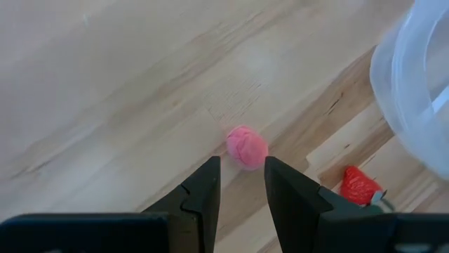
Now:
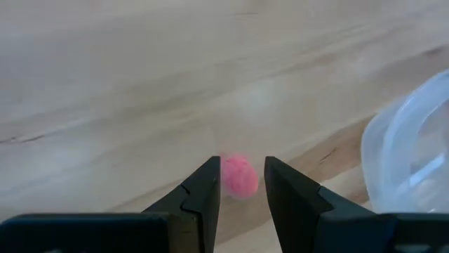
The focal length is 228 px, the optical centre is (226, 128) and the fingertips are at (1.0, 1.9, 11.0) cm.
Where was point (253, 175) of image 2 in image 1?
[261, 142]
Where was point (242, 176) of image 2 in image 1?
[250, 146]
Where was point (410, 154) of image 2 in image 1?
[426, 77]
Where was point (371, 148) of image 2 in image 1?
[382, 82]
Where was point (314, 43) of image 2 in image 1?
out of view
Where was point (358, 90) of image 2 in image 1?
[352, 24]
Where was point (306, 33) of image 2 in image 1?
out of view
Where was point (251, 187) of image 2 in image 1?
[261, 155]
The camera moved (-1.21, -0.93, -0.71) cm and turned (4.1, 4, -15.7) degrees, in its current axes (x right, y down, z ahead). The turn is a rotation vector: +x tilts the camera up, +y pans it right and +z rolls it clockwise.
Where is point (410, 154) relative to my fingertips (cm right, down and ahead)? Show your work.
In image 1: (426, 77)
Lens distortion: small
Corrected for the turn = (426, 77) rotated by (-4.1, -4, 15.7) degrees = (402, 146)
Parallax in x = 402 − 410 = -8 px, too small to triangulate
Depth ≈ 23.8 cm
Right of the camera ≈ 19.5 cm
Down from the camera ≈ 2.7 cm
From the fingertips = (right, down, depth) − fingertips = (19.5, 2.7, 23.8) − (1.0, 1.9, 11.0) = (18.5, 0.8, 12.8) cm
Between the fingers? no
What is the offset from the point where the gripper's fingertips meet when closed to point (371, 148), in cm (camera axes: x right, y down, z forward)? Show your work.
In image 1: (382, 82)
Lens distortion: small
Corrected for the turn = (382, 82) rotated by (-4.1, -4, 15.7) degrees = (363, 140)
Parallax in x = 363 − 371 = -8 px, too small to triangulate
Depth ≈ 22.2 cm
Right of the camera ≈ 14.3 cm
Down from the camera ≈ 2.0 cm
From the fingertips = (right, down, depth) − fingertips = (14.3, 2.0, 22.2) − (1.0, 1.9, 11.0) = (13.3, 0.1, 11.2) cm
Between the fingers? no
